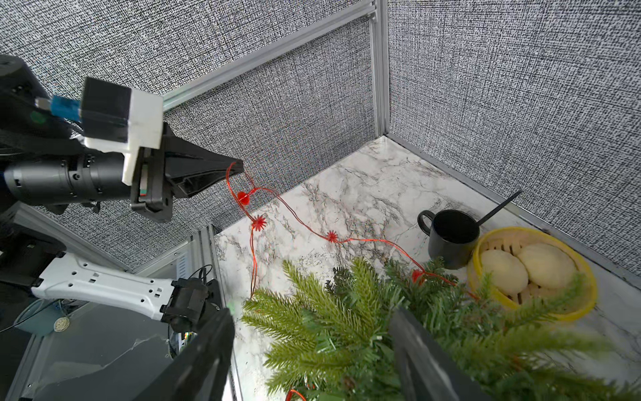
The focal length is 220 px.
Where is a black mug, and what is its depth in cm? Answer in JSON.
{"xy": [455, 231], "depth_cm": 49.0}
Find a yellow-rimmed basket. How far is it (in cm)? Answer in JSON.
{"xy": [508, 238], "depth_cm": 45.2}
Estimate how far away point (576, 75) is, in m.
0.38
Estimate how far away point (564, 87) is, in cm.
39.4
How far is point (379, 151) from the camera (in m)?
0.82
